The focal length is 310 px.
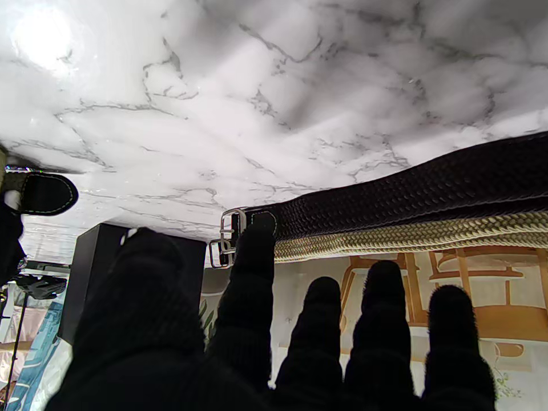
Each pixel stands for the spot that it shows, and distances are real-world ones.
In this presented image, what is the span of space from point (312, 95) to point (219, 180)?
122mm

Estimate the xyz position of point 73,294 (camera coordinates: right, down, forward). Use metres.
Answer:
(-0.260, 0.117, 0.424)

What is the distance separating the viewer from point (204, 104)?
0.151 meters

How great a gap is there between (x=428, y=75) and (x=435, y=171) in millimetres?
74

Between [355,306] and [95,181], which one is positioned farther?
[355,306]

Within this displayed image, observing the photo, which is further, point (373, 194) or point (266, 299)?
point (373, 194)

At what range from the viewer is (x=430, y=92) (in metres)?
0.129

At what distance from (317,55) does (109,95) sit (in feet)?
0.317

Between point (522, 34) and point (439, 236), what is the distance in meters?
0.179

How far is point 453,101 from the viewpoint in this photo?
13.2 centimetres

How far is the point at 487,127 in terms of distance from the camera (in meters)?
0.147

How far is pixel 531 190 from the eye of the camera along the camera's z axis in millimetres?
142

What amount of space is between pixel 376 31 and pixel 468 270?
1.939ft

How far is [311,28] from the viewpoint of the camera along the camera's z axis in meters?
0.105

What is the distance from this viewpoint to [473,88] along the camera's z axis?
0.404ft

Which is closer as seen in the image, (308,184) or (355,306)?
(308,184)

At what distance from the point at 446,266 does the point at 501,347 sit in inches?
6.33

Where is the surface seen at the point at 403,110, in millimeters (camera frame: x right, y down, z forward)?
(60, -44, 141)

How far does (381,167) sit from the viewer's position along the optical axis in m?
0.198

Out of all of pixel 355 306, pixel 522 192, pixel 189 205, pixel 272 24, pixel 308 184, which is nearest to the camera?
pixel 272 24

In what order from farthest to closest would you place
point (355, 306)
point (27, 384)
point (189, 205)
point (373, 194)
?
point (27, 384), point (355, 306), point (189, 205), point (373, 194)

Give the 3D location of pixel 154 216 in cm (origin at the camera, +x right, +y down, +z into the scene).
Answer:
(-13.0, 1.3, 35.5)

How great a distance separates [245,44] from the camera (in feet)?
0.375
